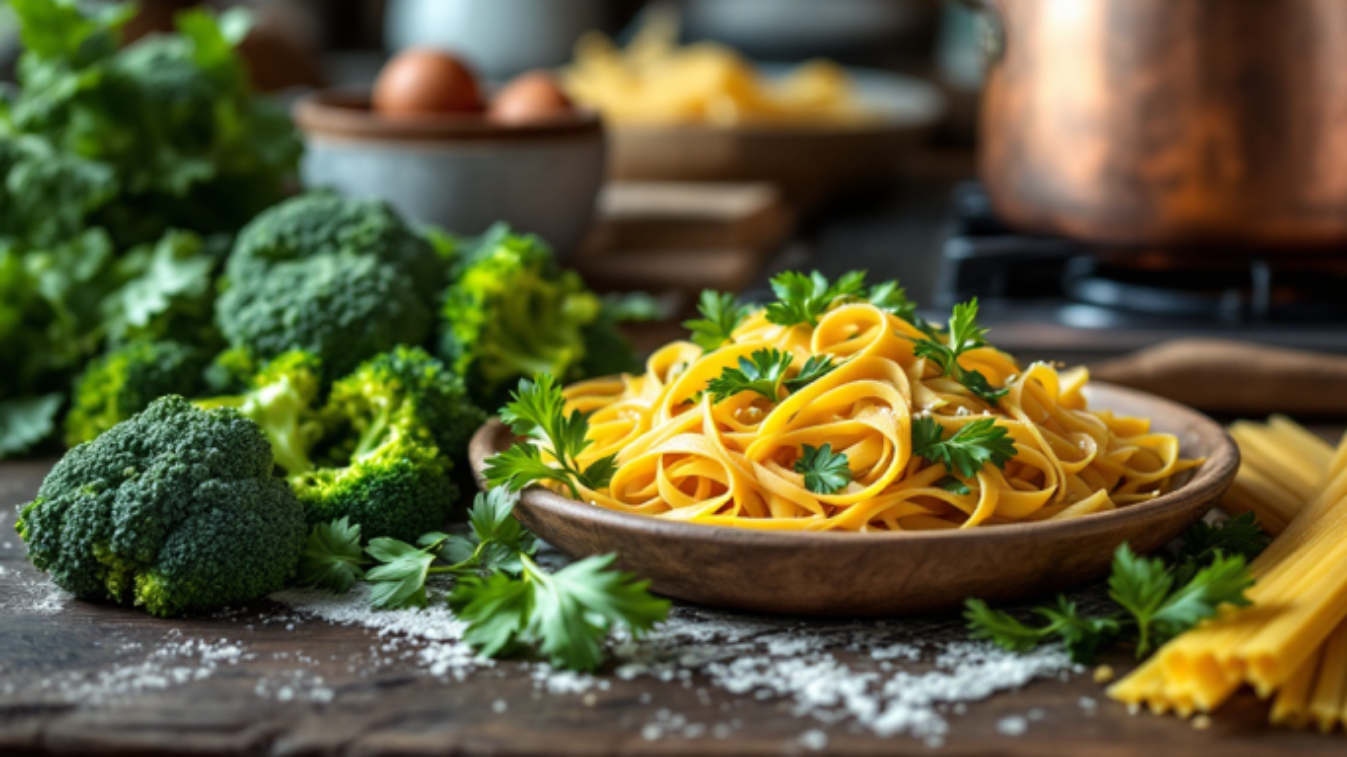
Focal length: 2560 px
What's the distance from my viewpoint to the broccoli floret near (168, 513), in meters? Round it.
Somewhere near 0.80 m.
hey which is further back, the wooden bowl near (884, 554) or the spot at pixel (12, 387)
Looks like the spot at pixel (12, 387).
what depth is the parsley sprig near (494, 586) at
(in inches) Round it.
Close to 30 in.
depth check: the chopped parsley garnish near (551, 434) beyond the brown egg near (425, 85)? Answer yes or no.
No
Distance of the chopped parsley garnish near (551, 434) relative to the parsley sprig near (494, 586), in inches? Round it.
About 2 in apart.
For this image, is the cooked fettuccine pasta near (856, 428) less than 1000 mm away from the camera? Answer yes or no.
Yes
